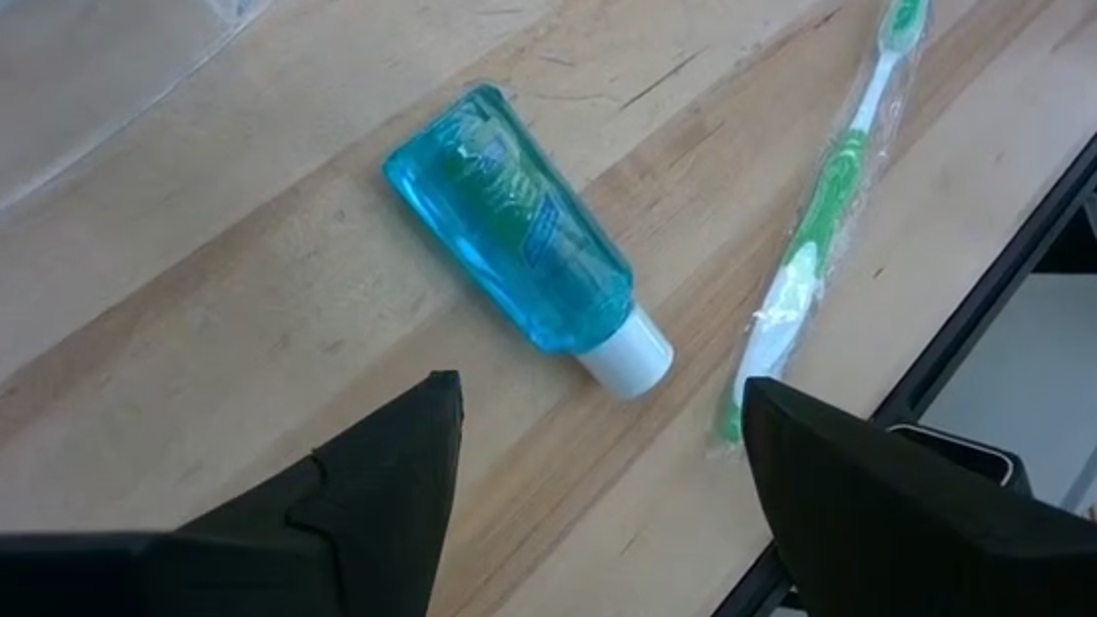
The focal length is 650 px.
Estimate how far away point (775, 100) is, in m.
0.22
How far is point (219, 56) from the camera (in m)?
0.15
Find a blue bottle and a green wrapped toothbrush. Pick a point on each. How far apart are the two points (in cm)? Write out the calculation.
Blue bottle: at (520, 253), depth ≈ 16.0 cm
Green wrapped toothbrush: at (829, 221), depth ≈ 21.9 cm
Gap across the image ≈ 10.4 cm
Depth gap = 21.9 - 16.0 = 5.9 cm
Distance = √(gap across the image² + depth gap²) = √(10.4² + 5.9²) = 12.0 cm
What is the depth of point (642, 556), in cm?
20.0
